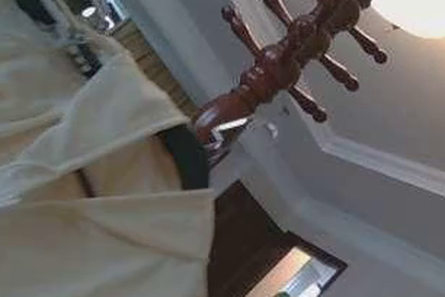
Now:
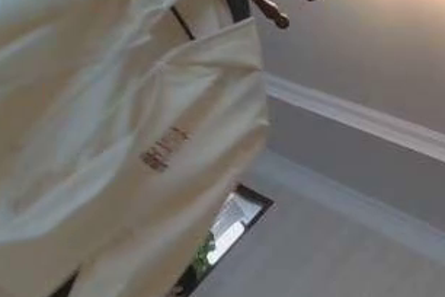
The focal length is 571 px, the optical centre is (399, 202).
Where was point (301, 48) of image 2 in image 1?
[377, 113]
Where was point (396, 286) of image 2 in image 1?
out of view
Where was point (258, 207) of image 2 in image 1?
[333, 270]
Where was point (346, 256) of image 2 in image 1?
out of view
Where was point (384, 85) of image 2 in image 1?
out of view
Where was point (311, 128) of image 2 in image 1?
[387, 192]
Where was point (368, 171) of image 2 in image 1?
[443, 234]
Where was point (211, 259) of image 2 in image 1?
out of view
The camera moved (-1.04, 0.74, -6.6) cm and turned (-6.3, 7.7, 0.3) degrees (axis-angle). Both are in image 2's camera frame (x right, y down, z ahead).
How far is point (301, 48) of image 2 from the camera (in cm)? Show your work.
Match in image 1: (377, 113)
Lens distortion: small
With the camera's turn undone = (377, 113) rotated by (6.3, -7.7, -0.3) degrees = (297, 46)
Disparity in x = 297 - 301 = -4 px, too small to triangulate
Depth ≈ 357.8 cm
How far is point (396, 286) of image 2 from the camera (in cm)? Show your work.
Match in image 1: out of view, so can't triangulate
Depth ≈ 408.2 cm
